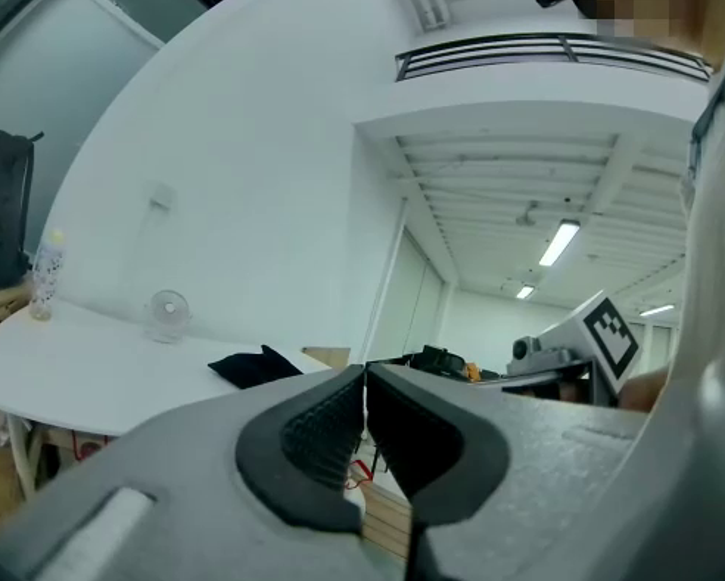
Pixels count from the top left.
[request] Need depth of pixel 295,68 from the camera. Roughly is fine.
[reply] Seen from the camera, pixel 295,68 lies at a depth of 91 centimetres.
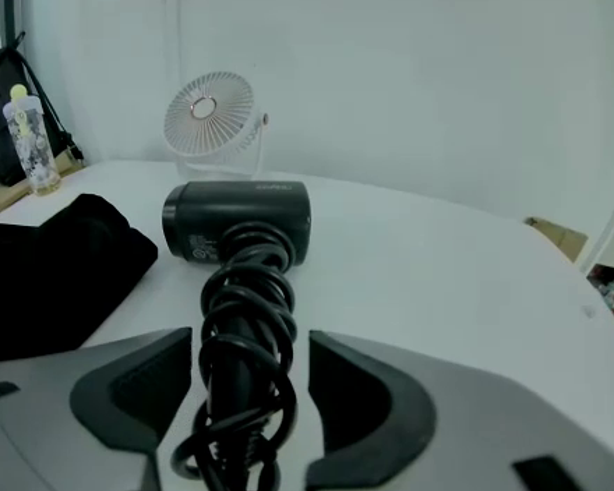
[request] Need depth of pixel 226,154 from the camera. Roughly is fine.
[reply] Seen from the camera, pixel 226,154 lies at a depth of 24 centimetres.
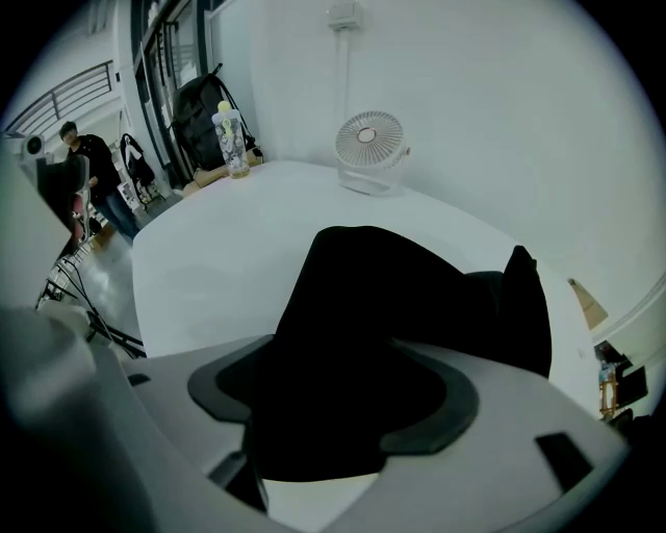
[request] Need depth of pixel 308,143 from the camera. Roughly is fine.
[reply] Seen from the camera, pixel 308,143 lies at a depth of 50 centimetres.
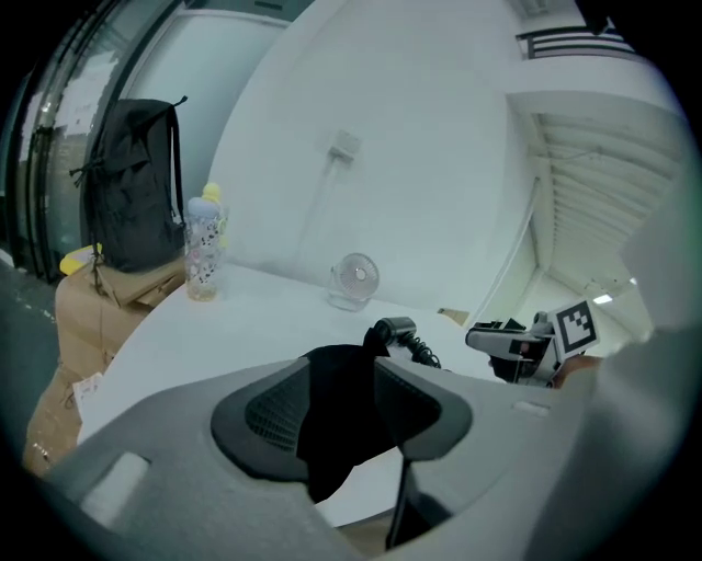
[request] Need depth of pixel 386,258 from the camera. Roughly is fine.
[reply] Seen from the camera, pixel 386,258 lies at a depth of 74 centimetres.
